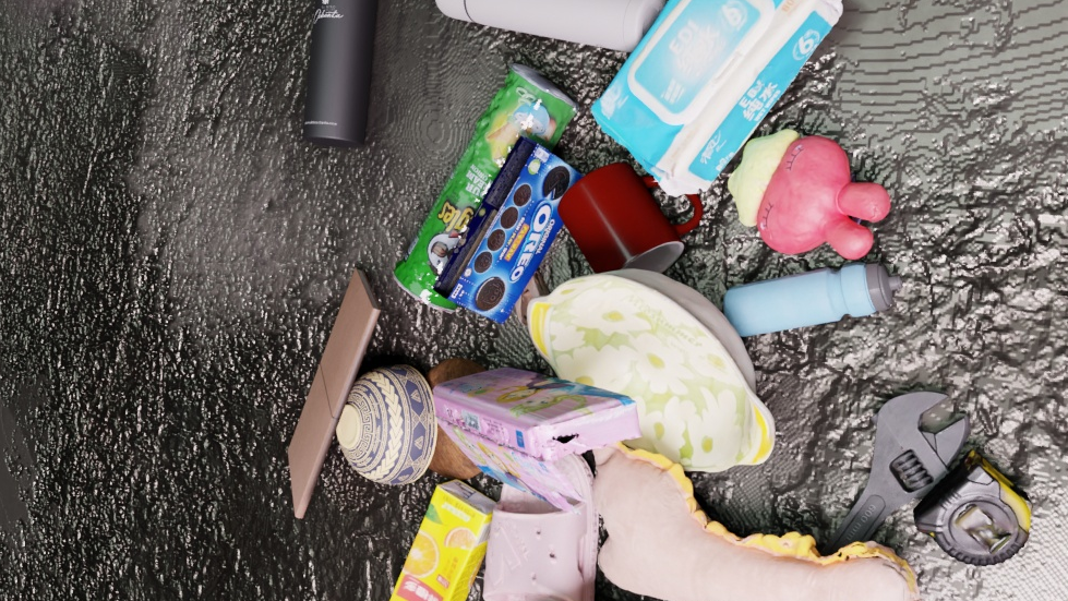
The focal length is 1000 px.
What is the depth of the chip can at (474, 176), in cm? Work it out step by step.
Opposite edges: (548, 80), (414, 295)
Real span across the view: about 22.6 cm
Span in the image = sqrt((548 - 414)^2 + (295 - 80)^2) = 253 px
Depth = focal length * real span / span in the image = 1000 * 22.6 / 253 = 89.3 cm
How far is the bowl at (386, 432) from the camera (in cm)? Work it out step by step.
Opposite edges: (386, 366), (386, 484)
Real span across the view: about 11.0 cm
Span in the image = 484 - 366 = 118 px
Depth = focal length * real span / span in the image = 1000 * 11.0 / 118 = 93.2 cm
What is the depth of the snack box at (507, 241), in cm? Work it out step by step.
Opposite edges: (544, 149), (453, 309)
Real span across the view: about 15.7 cm
Span in the image = sqrt((544 - 453)^2 + (309 - 149)^2) = 184 px
Depth = focal length * real span / span in the image = 1000 * 15.7 / 184 = 85.3 cm
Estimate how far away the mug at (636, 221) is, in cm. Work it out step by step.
Opposite edges: (558, 211), (703, 211)
Real span across the view: about 11.9 cm
Span in the image = 703 - 558 = 145 px
Depth = focal length * real span / span in the image = 1000 * 11.9 / 145 = 82.1 cm
